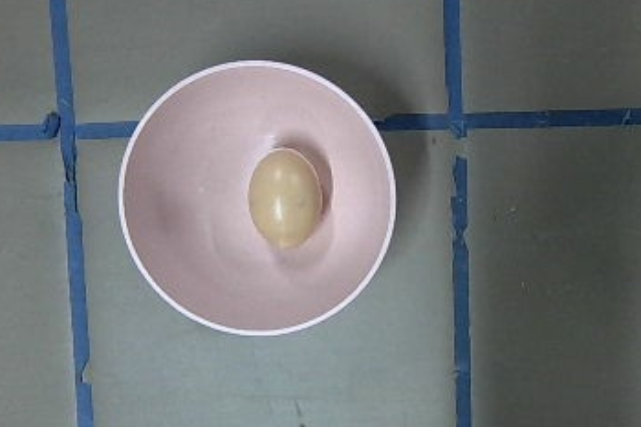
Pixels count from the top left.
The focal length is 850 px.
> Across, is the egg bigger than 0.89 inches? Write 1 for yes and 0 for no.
1
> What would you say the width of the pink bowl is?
5.9 inches.
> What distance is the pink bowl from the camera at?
19.8 inches.
